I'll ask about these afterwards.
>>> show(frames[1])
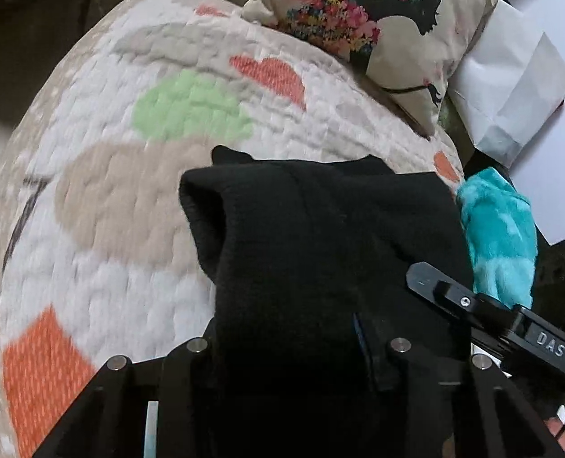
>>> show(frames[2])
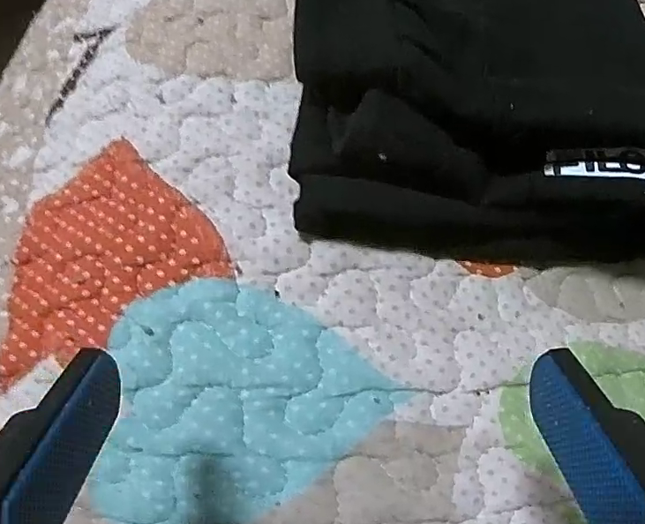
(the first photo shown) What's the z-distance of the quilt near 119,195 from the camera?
I'd say 0.140 m.
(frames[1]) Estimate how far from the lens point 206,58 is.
I'd say 0.215 m.
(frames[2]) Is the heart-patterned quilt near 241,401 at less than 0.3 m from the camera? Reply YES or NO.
YES
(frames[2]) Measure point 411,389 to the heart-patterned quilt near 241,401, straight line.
Around 0.054 m.
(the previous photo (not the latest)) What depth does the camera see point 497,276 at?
0.293 m or so.
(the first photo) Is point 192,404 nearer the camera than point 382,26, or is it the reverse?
Point 192,404, by the look of it.
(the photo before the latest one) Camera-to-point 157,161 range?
I'd say 0.160 m.
